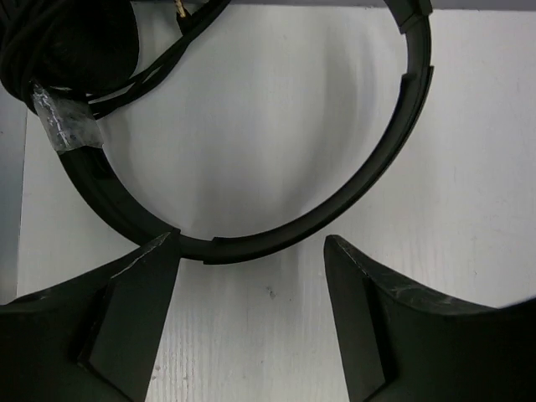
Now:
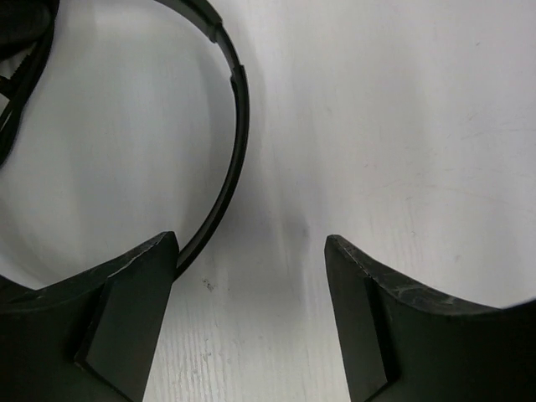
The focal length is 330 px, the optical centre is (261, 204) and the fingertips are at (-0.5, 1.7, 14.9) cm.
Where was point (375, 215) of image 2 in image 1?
[440, 250]
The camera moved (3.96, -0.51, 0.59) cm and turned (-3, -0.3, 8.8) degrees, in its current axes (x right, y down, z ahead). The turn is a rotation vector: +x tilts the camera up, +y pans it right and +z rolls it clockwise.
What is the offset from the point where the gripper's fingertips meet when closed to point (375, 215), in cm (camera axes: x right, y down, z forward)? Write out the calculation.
Match in image 1: (440, 250)
Lens distortion: small
Corrected for the turn = (440, 250) rotated by (3, 0.3, -8.8) degrees = (445, 205)
Disparity in x = 445 - 375 = 70 px
Pixels from centre = 445 - 261 = 184 px
Depth = (focal length · move right - pixels from centre · move ahead) / disparity = (330 · 3.96 - 184 · 0.59) / 70 = (1306.8 - 108.56) / 70 = 1198.24 / 70 = 17.1 cm
Right of the camera = (x - centre x) · depth / focal length = (375 - 261) · 17.1 / 330 = 5.9 cm
Down from the camera = (y - centre y) · depth / focal length = (215 - 204) · 17.1 / 330 = 0.6 cm
From the fingertips = (right, down, depth) - fingertips = (5.9, 0.6, 17.1) - (-0.5, 1.7, 14.9) = (6.4, -1.1, 2.2) cm
If I closed now, would that point be between the fingertips? no
